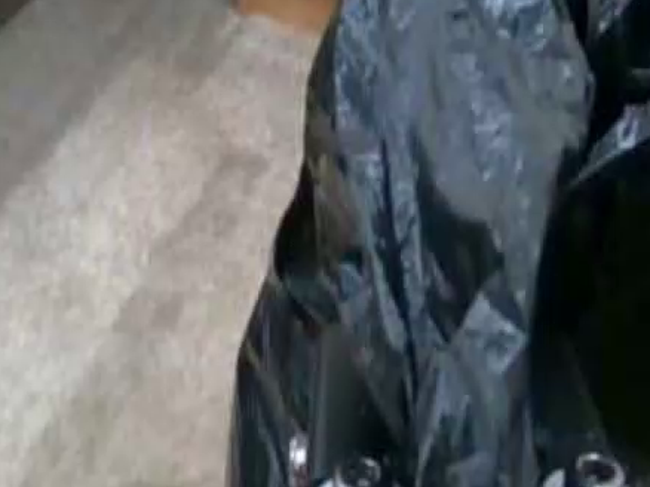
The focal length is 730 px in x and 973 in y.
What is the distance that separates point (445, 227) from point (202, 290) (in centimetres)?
55.5

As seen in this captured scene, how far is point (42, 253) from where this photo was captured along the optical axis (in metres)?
0.66

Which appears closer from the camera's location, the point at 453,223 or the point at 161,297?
the point at 453,223

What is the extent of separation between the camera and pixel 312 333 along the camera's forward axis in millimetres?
131

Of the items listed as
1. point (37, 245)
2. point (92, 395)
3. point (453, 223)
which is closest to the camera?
point (453, 223)

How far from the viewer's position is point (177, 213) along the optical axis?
2.306 feet

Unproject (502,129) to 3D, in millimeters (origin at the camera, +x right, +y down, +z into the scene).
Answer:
(28, -13, 113)

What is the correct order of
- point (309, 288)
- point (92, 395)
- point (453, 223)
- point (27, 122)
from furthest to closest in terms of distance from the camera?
point (27, 122) → point (92, 395) → point (309, 288) → point (453, 223)

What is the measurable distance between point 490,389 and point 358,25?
5.6cm

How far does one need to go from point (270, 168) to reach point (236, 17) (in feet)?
0.74

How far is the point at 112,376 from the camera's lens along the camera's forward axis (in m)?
0.59

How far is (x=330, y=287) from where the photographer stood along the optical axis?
0.12 metres

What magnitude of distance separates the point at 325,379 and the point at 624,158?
7.5 cm

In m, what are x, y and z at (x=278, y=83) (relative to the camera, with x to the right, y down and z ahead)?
(-0.052, -0.135, 0.838)

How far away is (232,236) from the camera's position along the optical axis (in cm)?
69.1

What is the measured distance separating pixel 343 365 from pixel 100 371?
0.51m

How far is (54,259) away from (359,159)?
59.0 centimetres

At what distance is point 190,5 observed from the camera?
92.2cm

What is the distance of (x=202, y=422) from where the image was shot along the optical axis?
56.8 cm

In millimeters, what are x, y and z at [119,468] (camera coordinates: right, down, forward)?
(-152, 125, 539)

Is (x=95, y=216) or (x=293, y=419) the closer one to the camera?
(x=293, y=419)

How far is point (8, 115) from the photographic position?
76.9cm

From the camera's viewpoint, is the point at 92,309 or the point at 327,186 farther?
the point at 92,309
